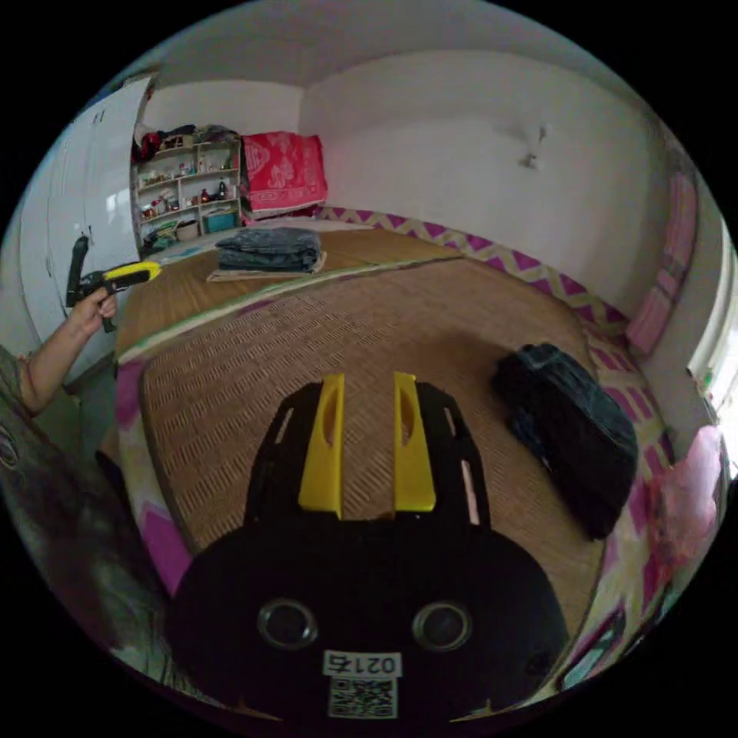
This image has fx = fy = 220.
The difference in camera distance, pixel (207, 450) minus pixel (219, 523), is 6.9 cm.
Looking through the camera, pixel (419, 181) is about 159.9 cm away.
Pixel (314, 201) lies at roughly 227.0 cm from the camera.
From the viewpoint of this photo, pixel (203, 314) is 54.0 cm away.
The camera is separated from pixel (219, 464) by 26.9 cm.
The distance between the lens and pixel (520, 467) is 31.4 cm.
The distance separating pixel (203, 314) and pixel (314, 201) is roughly 271.8 cm.
